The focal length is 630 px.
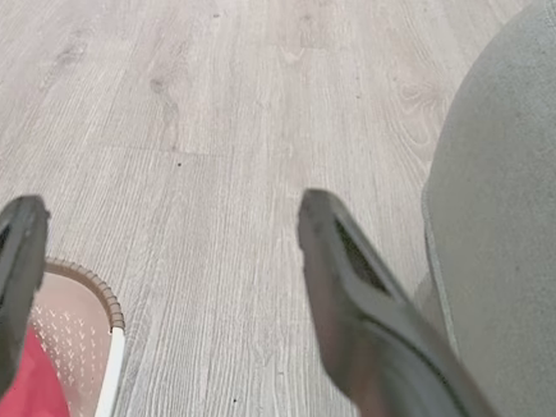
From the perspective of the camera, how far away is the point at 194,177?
0.828m

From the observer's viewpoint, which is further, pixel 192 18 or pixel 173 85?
pixel 192 18

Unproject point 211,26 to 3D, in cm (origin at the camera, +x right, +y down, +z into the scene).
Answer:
(-11.6, -32.5, 112.3)

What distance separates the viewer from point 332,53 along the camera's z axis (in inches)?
43.11

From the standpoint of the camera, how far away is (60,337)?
53.8 centimetres

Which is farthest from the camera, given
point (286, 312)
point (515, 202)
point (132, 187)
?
point (132, 187)

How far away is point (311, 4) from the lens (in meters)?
1.217

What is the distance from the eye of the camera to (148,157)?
2.773 feet

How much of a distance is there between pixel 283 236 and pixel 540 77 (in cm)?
37.6

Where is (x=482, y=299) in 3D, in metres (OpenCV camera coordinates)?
(0.138, 0.061, 0.488)

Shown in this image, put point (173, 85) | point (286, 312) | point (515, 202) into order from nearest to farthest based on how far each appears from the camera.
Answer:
point (515, 202), point (286, 312), point (173, 85)

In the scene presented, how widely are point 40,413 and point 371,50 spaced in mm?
809

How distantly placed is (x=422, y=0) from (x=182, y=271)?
0.826 m

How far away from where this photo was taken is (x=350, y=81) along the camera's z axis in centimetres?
103.0

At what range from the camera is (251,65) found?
104.0 centimetres

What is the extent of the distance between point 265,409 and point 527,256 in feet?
0.959

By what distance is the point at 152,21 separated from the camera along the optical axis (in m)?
1.120

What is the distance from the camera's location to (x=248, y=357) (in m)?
0.651

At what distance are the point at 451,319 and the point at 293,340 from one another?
0.179 meters

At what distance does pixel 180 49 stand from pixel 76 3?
0.881 ft

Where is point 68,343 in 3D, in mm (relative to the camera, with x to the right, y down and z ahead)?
(-175, 114, 534)

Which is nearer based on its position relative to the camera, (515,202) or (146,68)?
(515,202)
